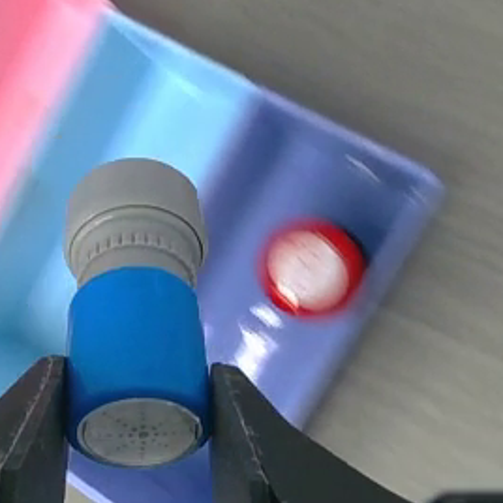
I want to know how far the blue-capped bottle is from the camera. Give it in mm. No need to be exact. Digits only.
151
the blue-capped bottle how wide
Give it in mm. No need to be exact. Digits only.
25
